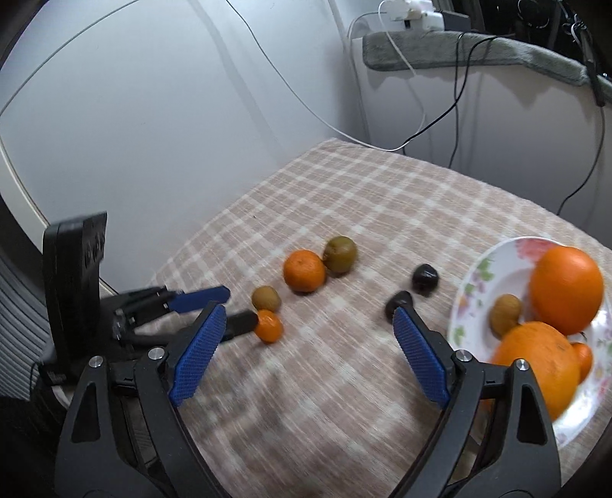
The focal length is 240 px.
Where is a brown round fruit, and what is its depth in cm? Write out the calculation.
Location: (339, 258)
Edge pixels: (331, 271), (348, 237)
Size in pixels = sqrt((348 - 331)^2 + (271 - 237)^2) = 38 px
Real size: about 3.5 cm
Depth = focal length * real size / size in pixels = 240 * 3.5 / 38 = 22.1 cm
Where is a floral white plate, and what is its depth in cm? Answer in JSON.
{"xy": [502, 270], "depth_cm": 14.0}
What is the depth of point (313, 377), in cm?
15.9
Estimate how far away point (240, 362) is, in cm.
18.1
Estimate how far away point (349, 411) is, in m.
0.132
